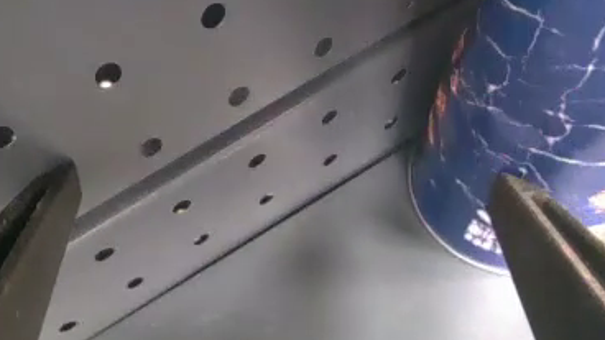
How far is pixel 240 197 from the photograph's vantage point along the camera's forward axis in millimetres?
158

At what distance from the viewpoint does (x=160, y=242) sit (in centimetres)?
14.8

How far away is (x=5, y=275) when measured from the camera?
0.275 ft

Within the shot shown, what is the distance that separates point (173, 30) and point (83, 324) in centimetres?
9.4

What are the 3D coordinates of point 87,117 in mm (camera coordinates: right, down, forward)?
(-43, -11, 107)

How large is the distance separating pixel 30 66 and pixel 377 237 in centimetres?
11.5

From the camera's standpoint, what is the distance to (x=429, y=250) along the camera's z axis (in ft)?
0.561

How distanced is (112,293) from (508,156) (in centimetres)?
11.1

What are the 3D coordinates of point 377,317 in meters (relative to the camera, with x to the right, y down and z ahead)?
(0.022, 0.044, 0.159)

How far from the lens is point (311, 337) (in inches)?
6.13

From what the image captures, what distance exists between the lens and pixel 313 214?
0.585 ft

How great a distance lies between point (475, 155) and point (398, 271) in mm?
44

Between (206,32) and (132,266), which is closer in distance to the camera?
(206,32)

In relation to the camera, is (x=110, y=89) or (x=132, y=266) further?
(x=132, y=266)

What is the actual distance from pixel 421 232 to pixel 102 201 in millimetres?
99

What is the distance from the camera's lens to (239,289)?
16.4 cm

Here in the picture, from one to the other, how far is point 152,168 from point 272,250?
0.055 metres

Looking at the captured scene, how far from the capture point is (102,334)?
15.7 centimetres

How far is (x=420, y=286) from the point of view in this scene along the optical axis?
16.4 cm

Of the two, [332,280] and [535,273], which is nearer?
[535,273]

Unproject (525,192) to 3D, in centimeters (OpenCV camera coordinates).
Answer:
(4.6, 0.5, 11.9)
